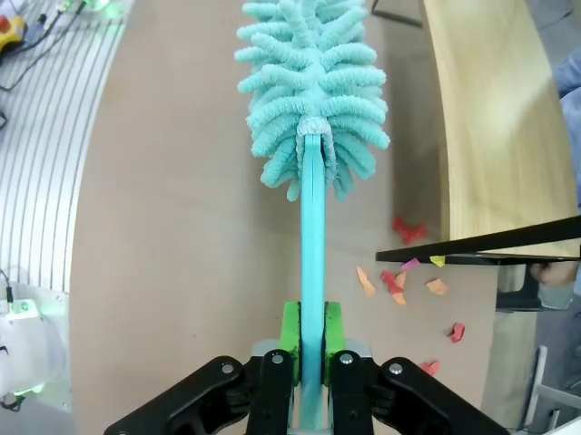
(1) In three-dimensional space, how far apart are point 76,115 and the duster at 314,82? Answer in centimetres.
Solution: 46.0
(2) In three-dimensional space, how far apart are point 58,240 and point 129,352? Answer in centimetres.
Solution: 20.0
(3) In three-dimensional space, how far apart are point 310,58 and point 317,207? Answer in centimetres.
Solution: 6.7
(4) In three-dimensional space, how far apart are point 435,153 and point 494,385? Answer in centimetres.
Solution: 119.8
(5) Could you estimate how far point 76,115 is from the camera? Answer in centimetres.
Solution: 42.8
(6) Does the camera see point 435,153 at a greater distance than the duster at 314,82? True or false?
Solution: true
